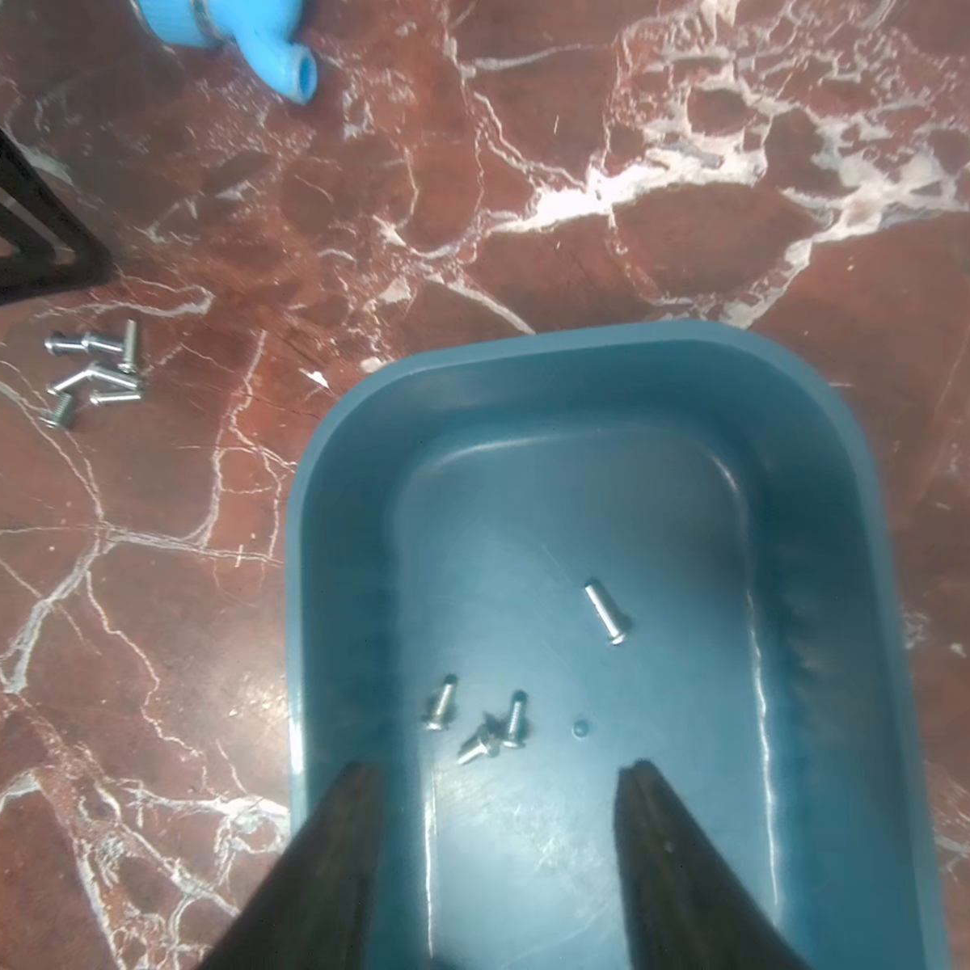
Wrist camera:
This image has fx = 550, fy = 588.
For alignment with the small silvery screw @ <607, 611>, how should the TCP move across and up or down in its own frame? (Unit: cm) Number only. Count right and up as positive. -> [4.1, -4.7]
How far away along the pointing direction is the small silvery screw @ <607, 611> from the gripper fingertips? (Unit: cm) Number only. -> 10.2
